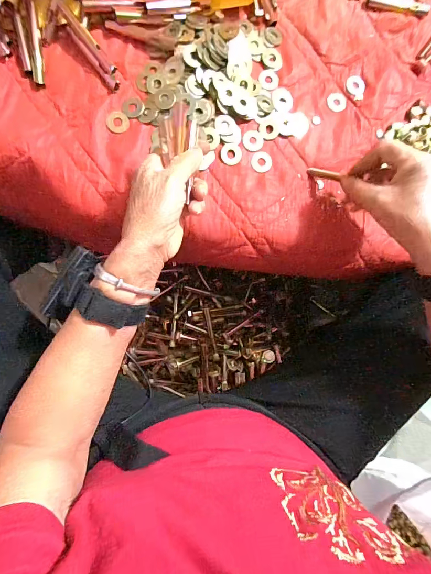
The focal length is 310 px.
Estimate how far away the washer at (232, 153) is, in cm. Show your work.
Endpoints: (230, 143), (230, 166)
Real span ~ 2.7 cm
Span in the image = 166 - 143 = 23 px
Distance = focal length * real span / span in the image = 310 * 2.7 / 23 = 36.4 cm
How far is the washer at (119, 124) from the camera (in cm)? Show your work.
Endpoints: (105, 122), (129, 122)
Real span ~ 2.7 cm
Span in the image = 129 - 105 = 24 px
Distance = focal length * real span / span in the image = 310 * 2.7 / 24 = 34.9 cm
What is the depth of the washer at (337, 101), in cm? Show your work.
Endpoints: (326, 102), (346, 102)
Real span ~ 2.6 cm
Span in the image = 346 - 326 = 20 px
Distance = focal length * real span / span in the image = 310 * 2.6 / 20 = 40.3 cm
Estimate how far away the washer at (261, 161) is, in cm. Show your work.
Endpoints: (261, 151), (261, 173)
Real span ~ 2.7 cm
Span in the image = 173 - 151 = 22 px
Distance = focal length * real span / span in the image = 310 * 2.7 / 22 = 38.0 cm
